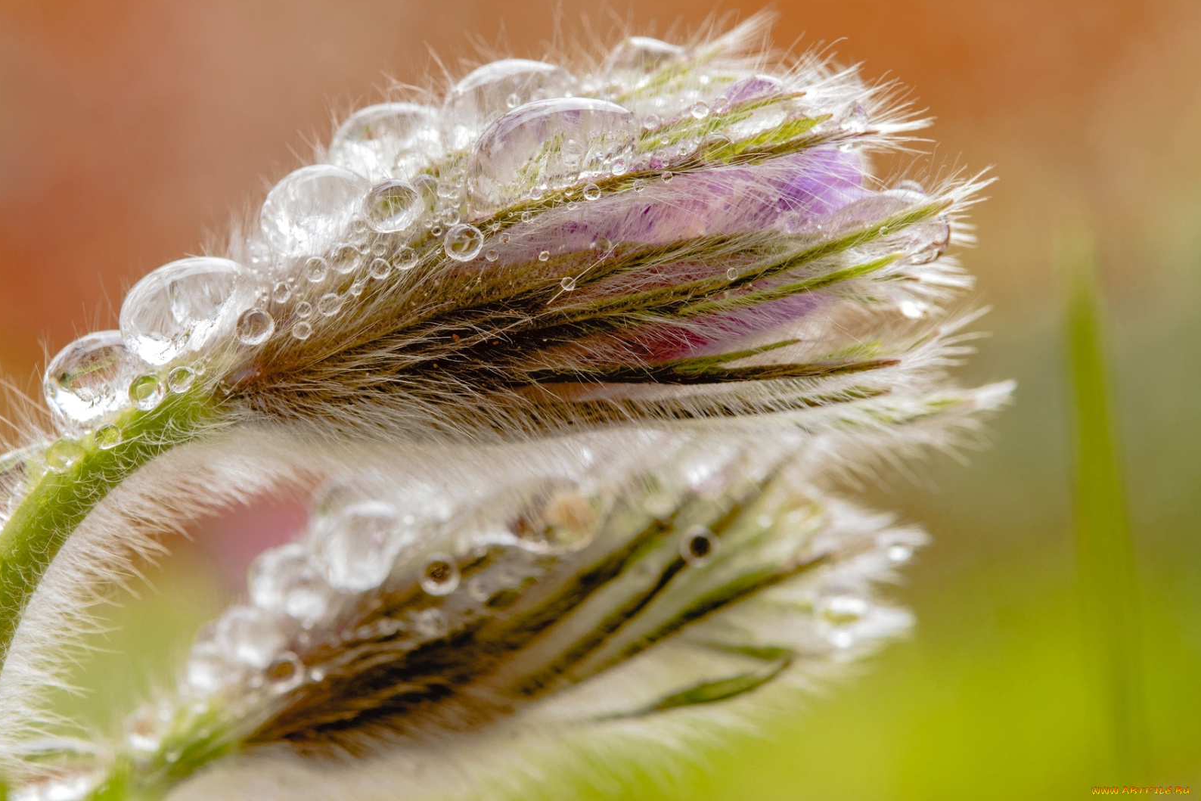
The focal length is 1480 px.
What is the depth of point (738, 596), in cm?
6.0
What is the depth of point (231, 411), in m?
0.052
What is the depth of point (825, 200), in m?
0.050
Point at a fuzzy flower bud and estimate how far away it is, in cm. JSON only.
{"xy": [498, 422], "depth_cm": 5.3}
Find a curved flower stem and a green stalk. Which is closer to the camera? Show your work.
Curved flower stem: at (41, 548), depth ≈ 5.2 cm
Green stalk: at (1103, 523), depth ≈ 7.2 cm
Depths: 5.2 < 7.2
Answer: curved flower stem
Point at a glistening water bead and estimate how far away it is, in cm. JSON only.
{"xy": [184, 307], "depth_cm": 5.2}
